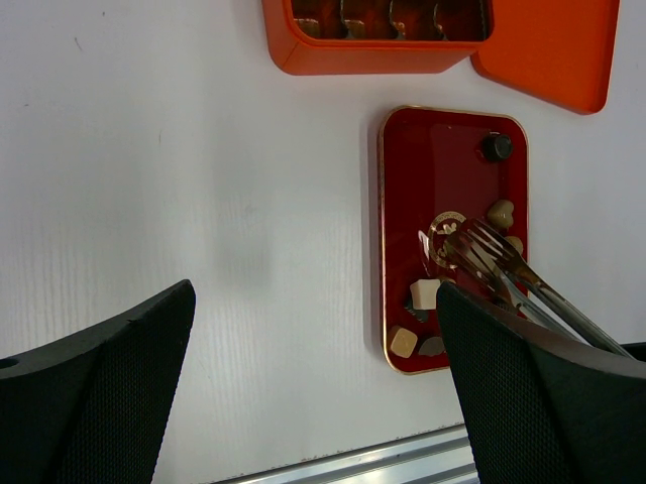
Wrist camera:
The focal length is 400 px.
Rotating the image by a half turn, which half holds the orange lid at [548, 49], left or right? left
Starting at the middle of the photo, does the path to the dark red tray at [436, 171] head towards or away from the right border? towards
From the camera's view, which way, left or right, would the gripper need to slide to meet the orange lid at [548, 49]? right
